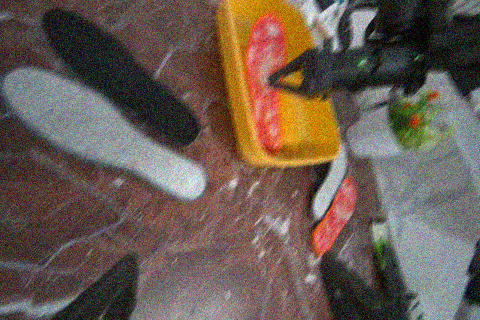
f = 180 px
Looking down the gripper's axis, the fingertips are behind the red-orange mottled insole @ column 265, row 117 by 280 mm.
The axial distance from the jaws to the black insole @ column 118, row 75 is 215 mm.
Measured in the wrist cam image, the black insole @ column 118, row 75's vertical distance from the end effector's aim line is 73 mm up.
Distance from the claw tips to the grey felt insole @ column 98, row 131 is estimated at 227 mm.
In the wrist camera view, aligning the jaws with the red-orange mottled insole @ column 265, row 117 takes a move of 69 mm right and 1 mm up.
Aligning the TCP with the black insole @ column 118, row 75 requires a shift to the left.
